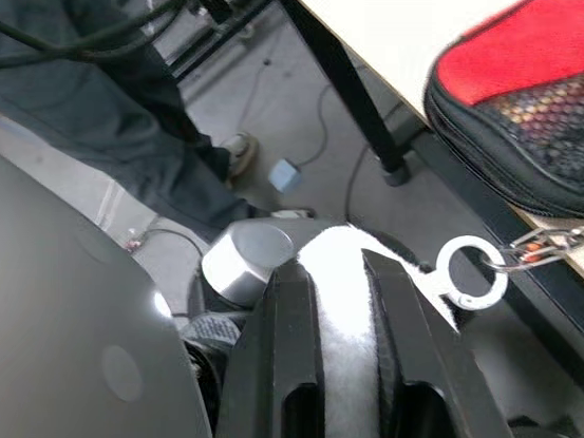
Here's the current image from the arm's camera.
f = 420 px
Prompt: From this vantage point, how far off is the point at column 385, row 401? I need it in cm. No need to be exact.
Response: 6 cm.

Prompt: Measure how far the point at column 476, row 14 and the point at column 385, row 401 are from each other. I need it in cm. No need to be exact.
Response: 23 cm.

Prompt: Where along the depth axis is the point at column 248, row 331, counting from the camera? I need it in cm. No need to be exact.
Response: 7 cm.

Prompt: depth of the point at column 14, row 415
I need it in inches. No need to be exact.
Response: 4 in.

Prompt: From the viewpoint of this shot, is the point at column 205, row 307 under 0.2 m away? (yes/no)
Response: No.

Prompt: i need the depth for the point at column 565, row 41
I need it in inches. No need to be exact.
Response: 7 in.

